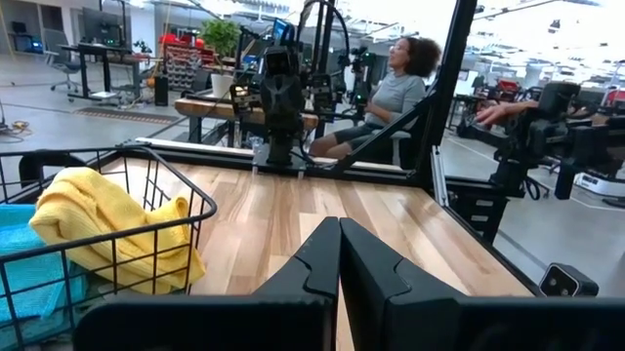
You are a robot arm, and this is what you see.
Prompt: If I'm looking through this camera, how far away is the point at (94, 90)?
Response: 5.246 m.

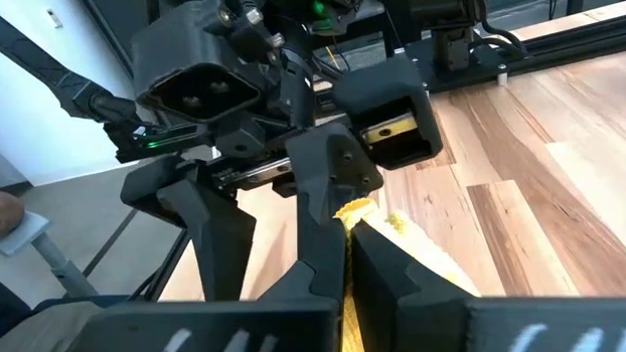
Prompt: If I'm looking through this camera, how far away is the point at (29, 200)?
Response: 2.789 m.

